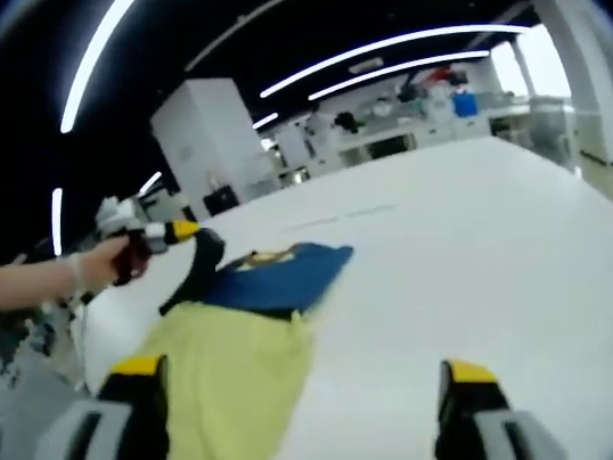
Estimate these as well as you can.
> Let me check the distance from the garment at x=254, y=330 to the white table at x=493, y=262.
0.302 m.
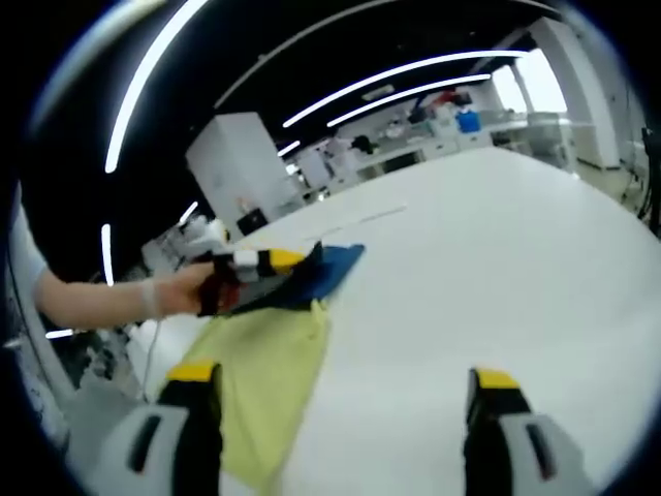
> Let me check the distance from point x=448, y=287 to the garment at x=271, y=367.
0.215 m.
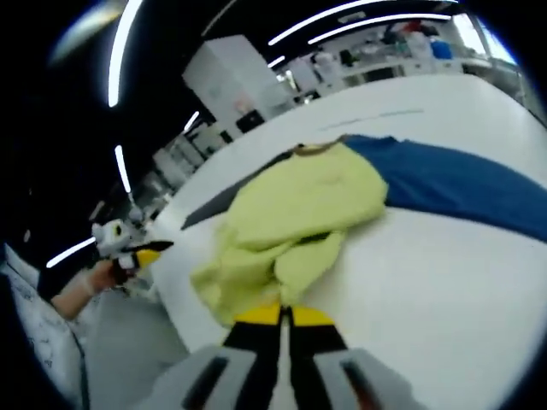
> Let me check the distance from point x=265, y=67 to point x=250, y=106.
0.957 m.
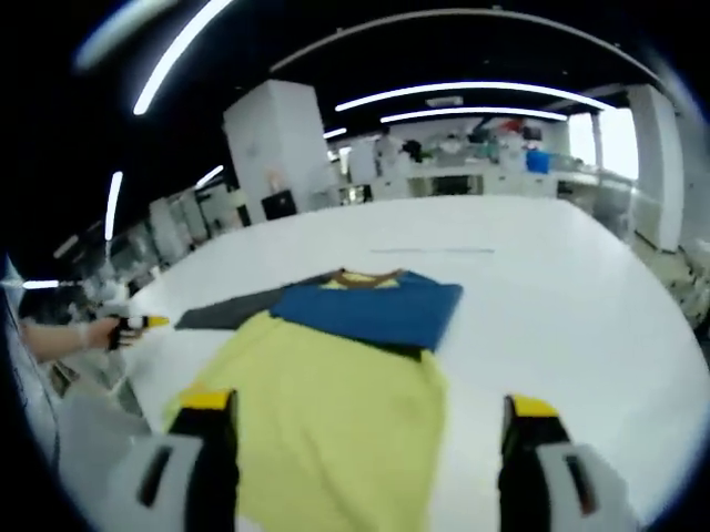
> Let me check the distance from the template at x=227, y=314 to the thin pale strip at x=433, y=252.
0.471 m.
